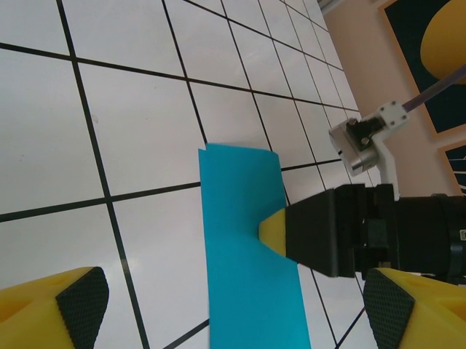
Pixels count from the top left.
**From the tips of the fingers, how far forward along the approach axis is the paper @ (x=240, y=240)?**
around 13.3 centimeters

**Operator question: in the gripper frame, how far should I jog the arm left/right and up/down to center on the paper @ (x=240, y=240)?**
right by 0.6 centimeters and down by 9.1 centimeters

